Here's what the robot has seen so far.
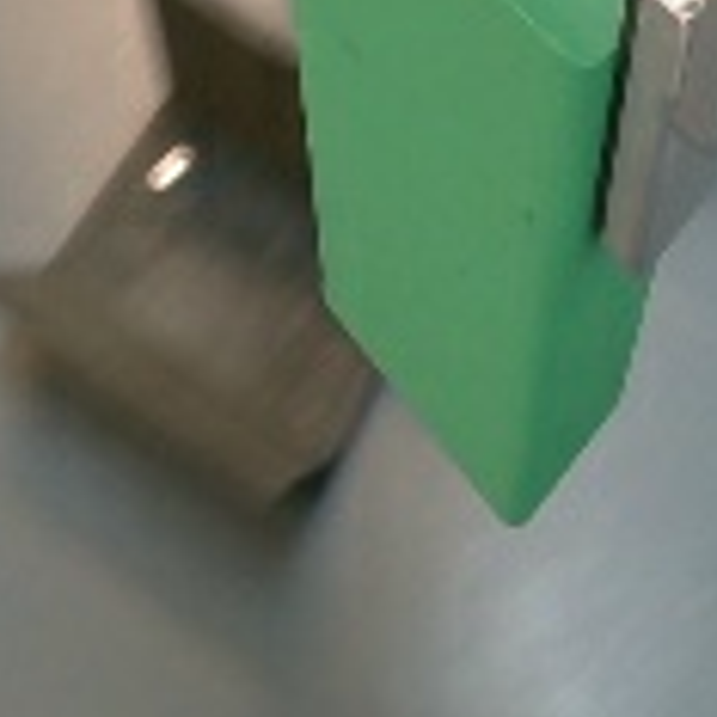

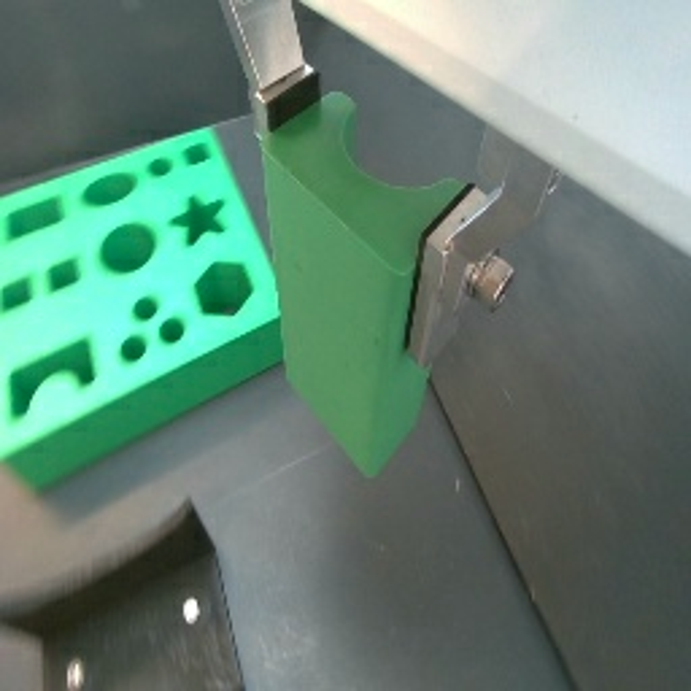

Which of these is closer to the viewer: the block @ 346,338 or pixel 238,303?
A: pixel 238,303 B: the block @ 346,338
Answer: B
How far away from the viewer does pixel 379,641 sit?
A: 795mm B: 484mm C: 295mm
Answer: C
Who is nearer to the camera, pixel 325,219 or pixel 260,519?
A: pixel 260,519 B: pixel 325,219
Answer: B
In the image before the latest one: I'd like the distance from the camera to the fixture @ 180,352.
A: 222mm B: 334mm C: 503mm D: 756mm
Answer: B
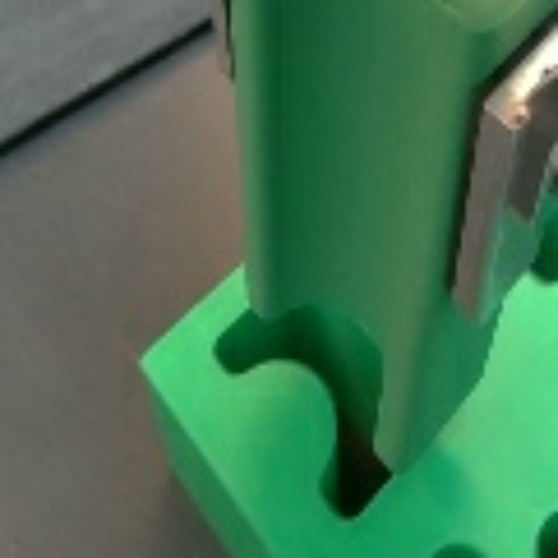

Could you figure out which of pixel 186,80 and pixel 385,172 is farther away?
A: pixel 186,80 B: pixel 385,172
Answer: A
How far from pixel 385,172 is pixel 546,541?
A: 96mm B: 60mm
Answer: A
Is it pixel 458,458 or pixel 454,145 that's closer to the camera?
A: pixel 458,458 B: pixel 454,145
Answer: B
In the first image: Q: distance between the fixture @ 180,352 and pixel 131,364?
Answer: 25mm
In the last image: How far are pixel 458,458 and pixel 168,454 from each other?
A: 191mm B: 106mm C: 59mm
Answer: B
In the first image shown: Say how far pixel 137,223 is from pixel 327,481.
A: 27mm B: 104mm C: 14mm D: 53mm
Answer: B
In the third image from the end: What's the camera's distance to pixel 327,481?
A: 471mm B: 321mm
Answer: B
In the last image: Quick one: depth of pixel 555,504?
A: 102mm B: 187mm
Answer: B
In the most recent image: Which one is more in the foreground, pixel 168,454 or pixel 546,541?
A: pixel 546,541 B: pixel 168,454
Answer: A
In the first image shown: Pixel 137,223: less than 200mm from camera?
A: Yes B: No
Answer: B
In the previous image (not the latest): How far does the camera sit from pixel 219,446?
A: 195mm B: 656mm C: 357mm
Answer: C
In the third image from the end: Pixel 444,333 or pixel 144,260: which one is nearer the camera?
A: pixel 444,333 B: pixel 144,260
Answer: A
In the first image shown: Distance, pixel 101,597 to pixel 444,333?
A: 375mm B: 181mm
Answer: B
